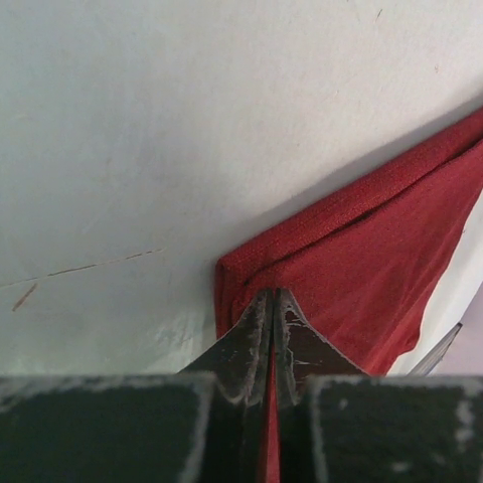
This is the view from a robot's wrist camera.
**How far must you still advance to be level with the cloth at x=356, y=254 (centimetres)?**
3.2cm

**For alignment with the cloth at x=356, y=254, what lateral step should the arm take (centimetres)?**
right: 3.5cm

